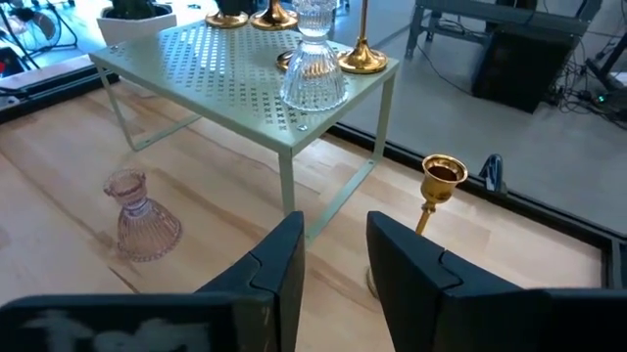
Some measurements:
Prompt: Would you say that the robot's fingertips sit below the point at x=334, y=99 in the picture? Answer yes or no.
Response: yes

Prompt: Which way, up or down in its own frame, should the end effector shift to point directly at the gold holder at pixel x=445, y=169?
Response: down

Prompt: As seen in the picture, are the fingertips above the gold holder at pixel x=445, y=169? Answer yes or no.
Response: no

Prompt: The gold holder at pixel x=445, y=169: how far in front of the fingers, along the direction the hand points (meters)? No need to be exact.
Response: 0.13 meters

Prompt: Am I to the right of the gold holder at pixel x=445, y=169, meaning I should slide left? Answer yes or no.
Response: no

